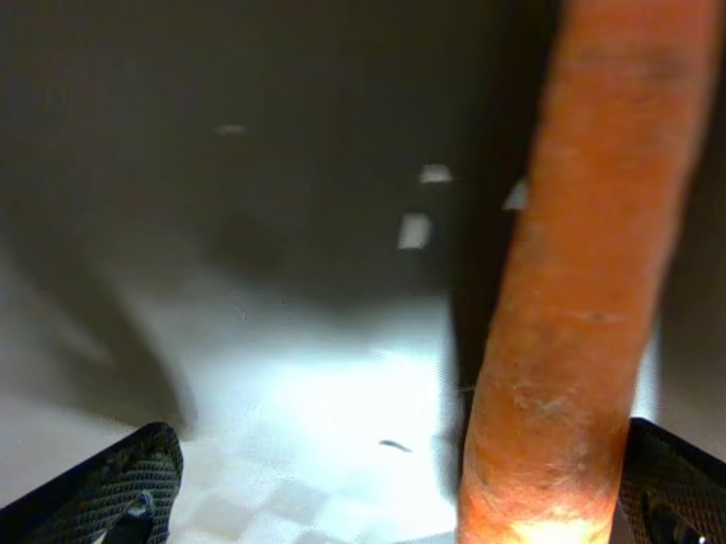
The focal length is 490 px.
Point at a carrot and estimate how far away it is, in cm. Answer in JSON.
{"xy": [639, 47], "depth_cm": 6.7}
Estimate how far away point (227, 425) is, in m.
0.101
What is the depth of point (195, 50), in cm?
7.3
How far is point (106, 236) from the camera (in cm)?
8.3
